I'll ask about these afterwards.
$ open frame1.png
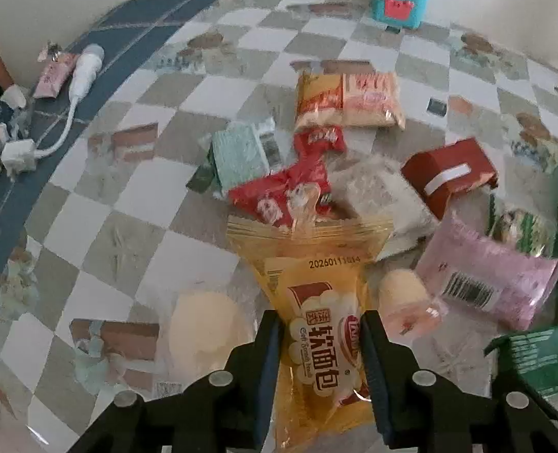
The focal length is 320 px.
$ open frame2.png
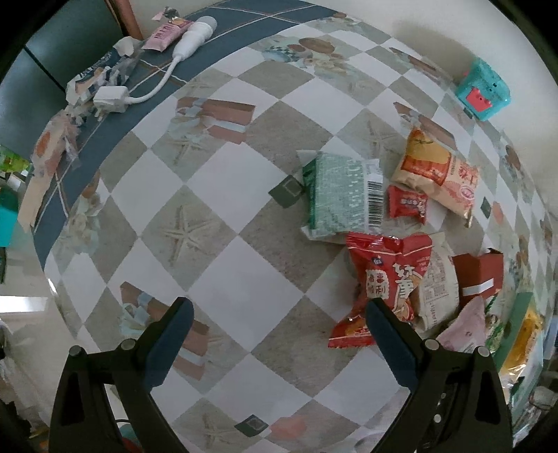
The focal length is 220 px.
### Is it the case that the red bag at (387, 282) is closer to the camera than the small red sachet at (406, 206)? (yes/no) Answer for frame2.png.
Yes.

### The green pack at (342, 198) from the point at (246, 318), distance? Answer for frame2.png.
10.9 centimetres.

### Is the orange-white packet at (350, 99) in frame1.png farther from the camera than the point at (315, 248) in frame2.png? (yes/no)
Yes.

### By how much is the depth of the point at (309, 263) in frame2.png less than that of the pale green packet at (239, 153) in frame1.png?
7.8 centimetres.

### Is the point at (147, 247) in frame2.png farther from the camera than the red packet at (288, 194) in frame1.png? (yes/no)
No.

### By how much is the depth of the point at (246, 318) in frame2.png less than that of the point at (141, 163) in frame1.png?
12.8 centimetres.

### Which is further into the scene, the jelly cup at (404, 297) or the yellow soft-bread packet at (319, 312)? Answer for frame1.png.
The jelly cup.

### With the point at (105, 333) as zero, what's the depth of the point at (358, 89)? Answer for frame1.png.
3.8 centimetres.

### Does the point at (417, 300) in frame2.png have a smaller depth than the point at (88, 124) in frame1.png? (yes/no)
Yes.

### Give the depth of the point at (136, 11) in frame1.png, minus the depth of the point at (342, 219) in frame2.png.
33.5 centimetres.

